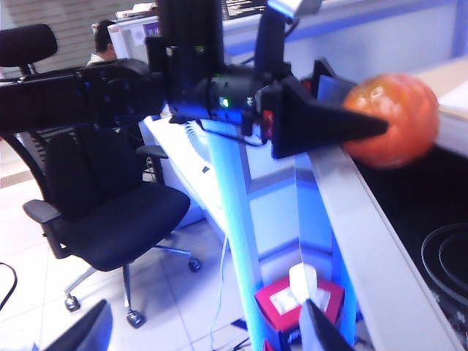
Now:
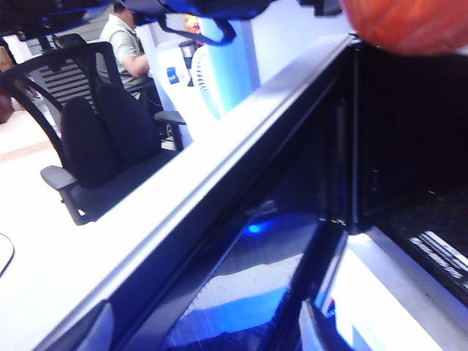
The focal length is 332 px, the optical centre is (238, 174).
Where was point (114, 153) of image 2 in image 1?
[96, 187]
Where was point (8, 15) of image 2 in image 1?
moved
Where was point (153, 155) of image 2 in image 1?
[135, 187]
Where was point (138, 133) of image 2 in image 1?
[120, 168]
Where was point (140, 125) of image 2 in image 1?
[122, 160]
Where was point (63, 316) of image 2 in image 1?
moved
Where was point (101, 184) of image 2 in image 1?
[83, 217]
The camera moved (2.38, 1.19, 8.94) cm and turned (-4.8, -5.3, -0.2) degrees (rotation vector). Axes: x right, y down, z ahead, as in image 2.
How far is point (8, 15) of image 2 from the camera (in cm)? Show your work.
Same point in image 1: it moved, so can't triangulate
Depth by eye ~ 23.8 cm
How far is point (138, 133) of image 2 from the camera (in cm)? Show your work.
Same point in image 1: (120, 168)
Lens distortion: small
Without the rotation = (120, 168) rotated by (4.8, 5.3, 0.2) degrees = (153, 140)
Parallax in x = 153 - 138 = 15 px
Pixels from centre = 153 - 238 = -85 px
Depth = (focal length * move right - pixels from centre * move ahead) / parallax = (332 * 2.38 - (-85) * 8.94) / 15 = (790.16 - (-759.9)) / 15 = 1550.06 / 15 = 103.3 cm
